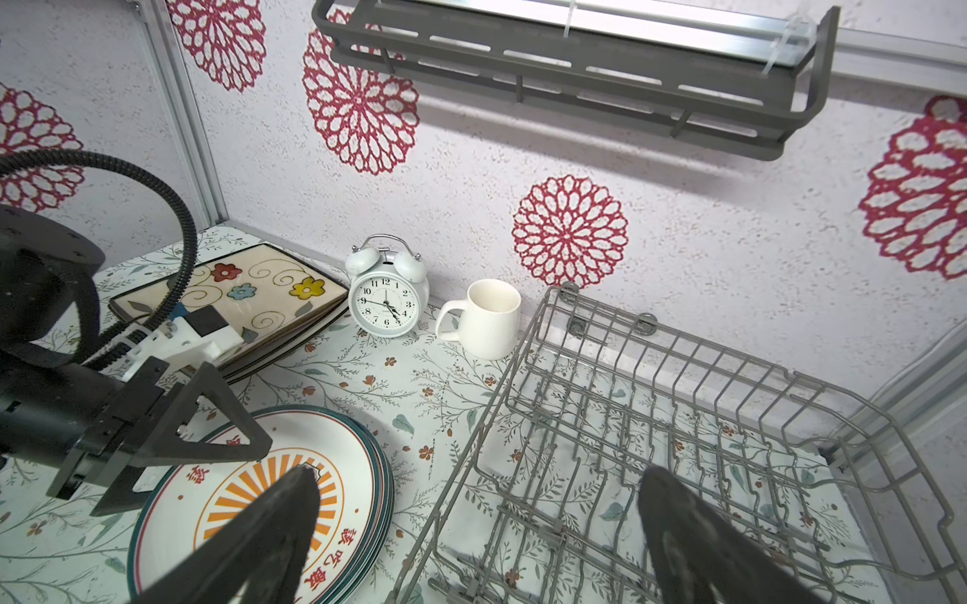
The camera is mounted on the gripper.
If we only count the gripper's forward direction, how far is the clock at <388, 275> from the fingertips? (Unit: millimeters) The clock at <388, 275>: 357 mm.
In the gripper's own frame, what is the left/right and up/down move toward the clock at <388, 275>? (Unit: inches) The in-plane displacement from the gripper axis to the clock at <388, 275> amounts to 5.0 in to the left and 3.6 in down.
